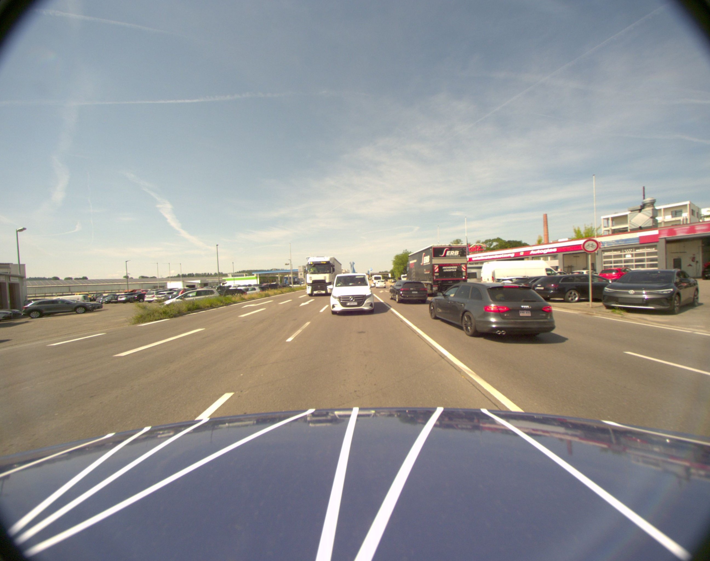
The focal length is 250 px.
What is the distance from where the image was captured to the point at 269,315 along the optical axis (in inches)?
492

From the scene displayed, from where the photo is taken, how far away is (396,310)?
12645 mm

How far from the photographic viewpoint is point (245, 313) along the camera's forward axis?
13554mm

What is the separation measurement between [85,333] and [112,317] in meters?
7.82

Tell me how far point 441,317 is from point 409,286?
233 inches

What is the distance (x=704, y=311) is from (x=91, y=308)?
41.3 metres

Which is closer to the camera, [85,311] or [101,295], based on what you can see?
[85,311]

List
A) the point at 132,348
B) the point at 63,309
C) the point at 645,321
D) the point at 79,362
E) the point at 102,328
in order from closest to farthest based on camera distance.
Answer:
the point at 79,362, the point at 132,348, the point at 645,321, the point at 102,328, the point at 63,309

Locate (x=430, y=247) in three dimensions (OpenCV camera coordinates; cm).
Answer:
(508, -246, 1709)

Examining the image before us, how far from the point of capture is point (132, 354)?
6351 mm

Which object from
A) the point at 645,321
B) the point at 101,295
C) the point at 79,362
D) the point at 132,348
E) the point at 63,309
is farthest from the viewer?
the point at 101,295

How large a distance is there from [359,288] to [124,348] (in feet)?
28.1

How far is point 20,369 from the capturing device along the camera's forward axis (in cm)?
551

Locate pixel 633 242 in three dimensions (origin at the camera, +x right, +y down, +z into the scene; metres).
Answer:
(28.53, -4.19, 25.62)

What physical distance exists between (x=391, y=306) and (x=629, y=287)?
10010 millimetres

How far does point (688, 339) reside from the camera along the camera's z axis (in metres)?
6.51

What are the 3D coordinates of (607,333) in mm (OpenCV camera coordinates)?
(7339, 1456, 7297)

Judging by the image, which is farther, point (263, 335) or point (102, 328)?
point (102, 328)

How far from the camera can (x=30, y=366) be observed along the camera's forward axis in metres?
5.66

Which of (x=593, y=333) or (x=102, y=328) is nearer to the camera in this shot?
(x=593, y=333)

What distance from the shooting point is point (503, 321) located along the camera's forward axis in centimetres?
493

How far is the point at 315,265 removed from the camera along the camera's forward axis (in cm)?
2490

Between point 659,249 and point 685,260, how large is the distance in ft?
19.2
